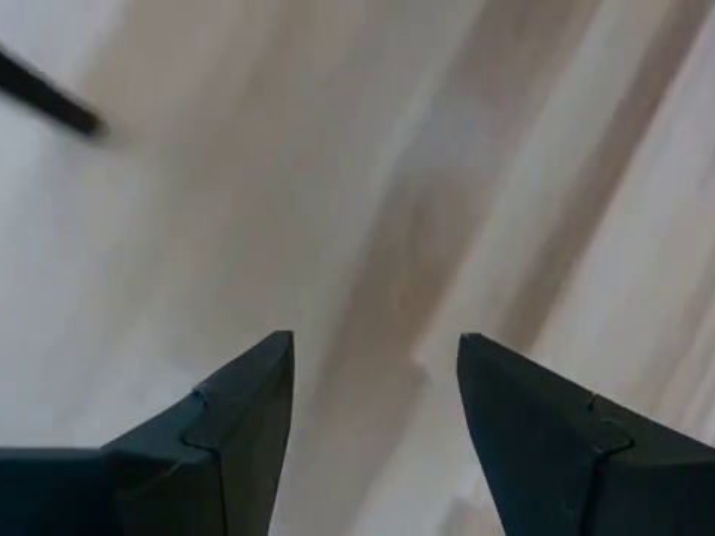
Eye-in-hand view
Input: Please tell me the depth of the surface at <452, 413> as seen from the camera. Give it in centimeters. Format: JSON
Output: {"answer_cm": 20.8}
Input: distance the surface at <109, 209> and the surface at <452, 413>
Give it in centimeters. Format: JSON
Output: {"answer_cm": 16.9}
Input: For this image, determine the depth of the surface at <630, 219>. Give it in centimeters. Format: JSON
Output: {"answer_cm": 21.3}
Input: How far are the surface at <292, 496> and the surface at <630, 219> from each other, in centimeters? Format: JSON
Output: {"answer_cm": 18.9}
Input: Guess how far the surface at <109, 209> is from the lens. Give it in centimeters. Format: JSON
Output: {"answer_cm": 19.9}
